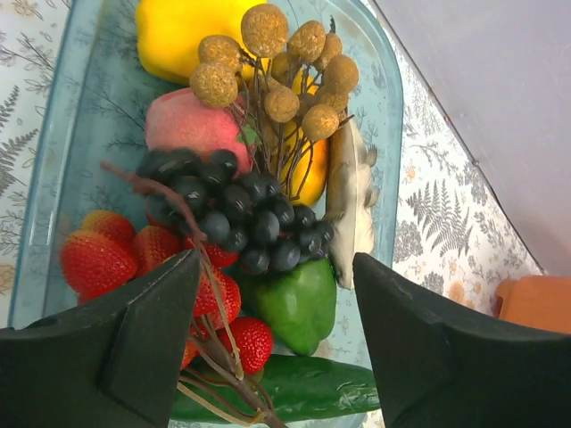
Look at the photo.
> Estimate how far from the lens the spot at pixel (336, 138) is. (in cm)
Around 27.5 cm
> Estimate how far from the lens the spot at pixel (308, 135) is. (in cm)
Around 22.3 cm
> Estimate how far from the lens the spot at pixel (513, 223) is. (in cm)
Around 60.1 cm
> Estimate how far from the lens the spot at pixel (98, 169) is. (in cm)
Around 24.5 cm
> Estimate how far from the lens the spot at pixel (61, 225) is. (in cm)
Around 23.1 cm
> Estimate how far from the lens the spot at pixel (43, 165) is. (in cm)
Around 22.7 cm
